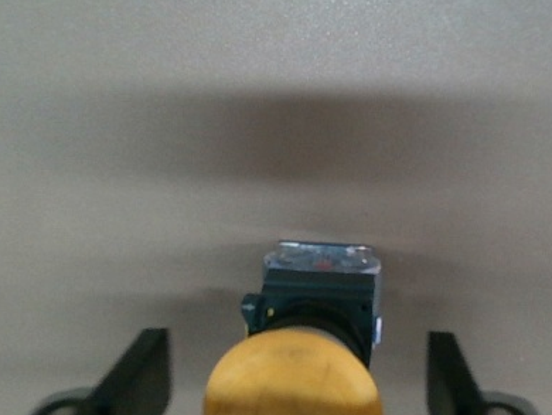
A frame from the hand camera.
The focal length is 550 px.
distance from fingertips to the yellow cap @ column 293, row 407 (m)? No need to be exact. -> 0.05
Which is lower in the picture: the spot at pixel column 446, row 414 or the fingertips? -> the spot at pixel column 446, row 414
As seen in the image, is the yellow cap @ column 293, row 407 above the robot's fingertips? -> no
